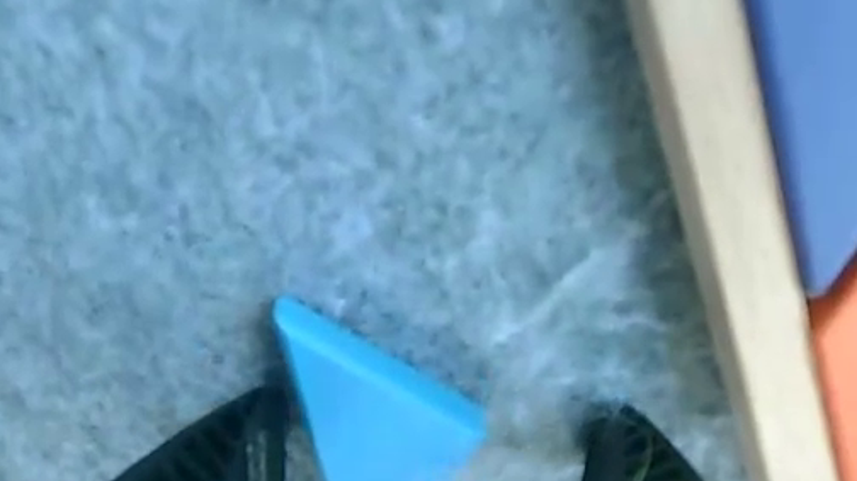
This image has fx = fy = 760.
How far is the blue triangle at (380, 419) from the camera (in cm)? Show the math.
True size ≈ 2.2 cm
Opposite edges: (311, 440), (461, 395)
Size in pixels = √((461 − 311)² + (440 − 395)²) = 157 px
Distance = focal length × true size / size in pixels = 760 × 2.2 / 157 = 10.6 cm
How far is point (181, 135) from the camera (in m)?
0.10
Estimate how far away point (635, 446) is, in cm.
10.7
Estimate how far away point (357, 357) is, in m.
0.10
